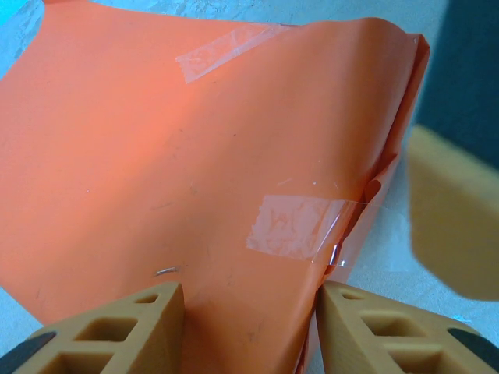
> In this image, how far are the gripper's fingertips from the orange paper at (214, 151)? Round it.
2in.
